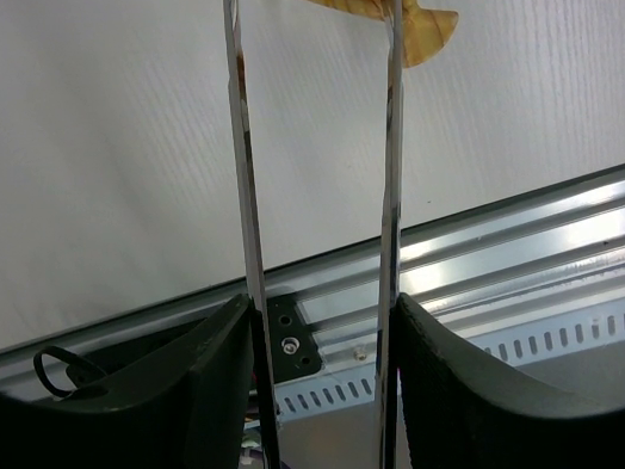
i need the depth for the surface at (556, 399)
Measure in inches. 2.6 in
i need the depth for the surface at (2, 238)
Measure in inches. 13.1 in
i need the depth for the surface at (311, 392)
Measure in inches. 14.7 in
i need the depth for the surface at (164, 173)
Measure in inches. 11.9 in
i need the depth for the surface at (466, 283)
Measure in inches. 12.8 in
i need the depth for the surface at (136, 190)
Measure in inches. 12.1 in
